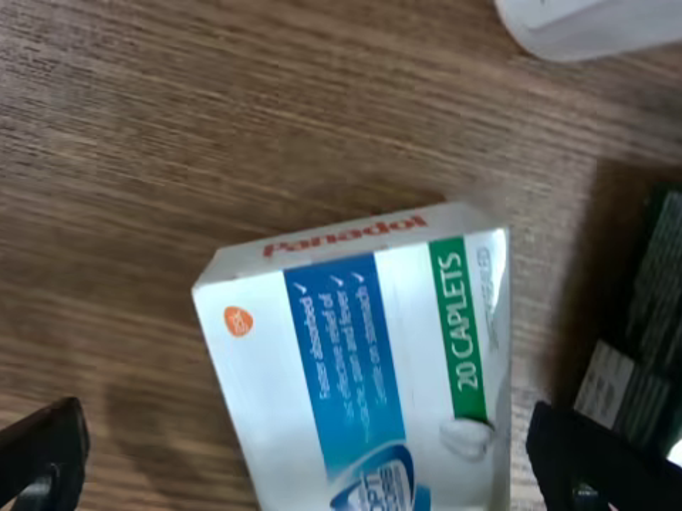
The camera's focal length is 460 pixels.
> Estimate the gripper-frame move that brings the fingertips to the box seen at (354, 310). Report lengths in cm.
right 0.6 cm, up 3.3 cm, back 1.0 cm
